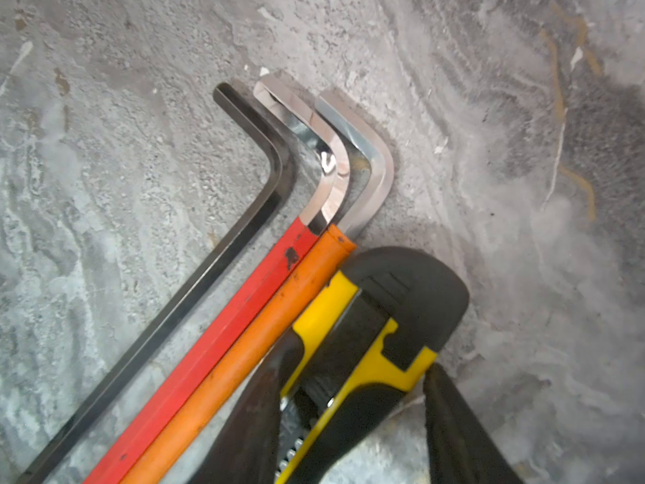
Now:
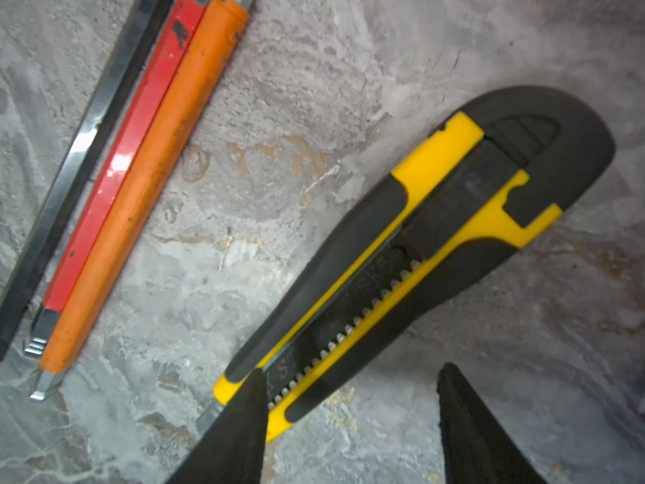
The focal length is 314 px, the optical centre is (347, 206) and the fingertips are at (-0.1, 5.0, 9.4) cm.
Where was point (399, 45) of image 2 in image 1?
[495, 295]
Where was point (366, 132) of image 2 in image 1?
[458, 369]
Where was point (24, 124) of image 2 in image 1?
[87, 291]
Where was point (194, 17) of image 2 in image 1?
[306, 245]
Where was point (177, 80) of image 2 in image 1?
[279, 297]
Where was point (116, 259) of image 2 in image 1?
[170, 466]
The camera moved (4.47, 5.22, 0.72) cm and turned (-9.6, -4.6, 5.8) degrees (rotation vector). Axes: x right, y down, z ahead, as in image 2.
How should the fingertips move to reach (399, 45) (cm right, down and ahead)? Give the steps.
Match in image 1: (495, 295)
Lens distortion: small
Corrected for the turn = (495, 295) rotated by (9.6, 4.6, -5.8) degrees = (528, 226)
Parallax in y = 226 - 45 = 181 px
Pixels from centre = 226 - 206 = 20 px
Depth = (focal length * move down - pixels from centre * move ahead) / parallax = (314 * 5.22 - 20 * 0.72) / 181 = (1639.08 - 14.4) / 181 = 1624.68 / 181 = 9.0 cm
Right of the camera ≈ 1.5 cm
Down from the camera ≈ -4.4 cm
From the fingertips = (right, down, depth) - fingertips = (1.5, -4.4, 9.0) - (-0.1, 5.0, 9.4) = (1.6, -9.4, -0.4) cm
Between the fingers? no
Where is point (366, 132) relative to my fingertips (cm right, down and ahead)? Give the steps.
Match in image 1: (458, 369)
Lens distortion: small, but non-square pixels can throw off triangulation
Estimated depth ≈ 10.3 cm
Right of the camera = (x - centre x) * depth / focal length = (366 - 347) * 10.3 / 314 = 0.6 cm
Down from the camera = (y - centre y) * depth / focal length = (132 - 206) * 10.3 / 314 = -2.4 cm
From the fingertips = (right, down, depth) - fingertips = (0.6, -2.4, 10.3) - (-0.1, 5.0, 9.4) = (0.7, -7.4, 0.9) cm
Between the fingers? no
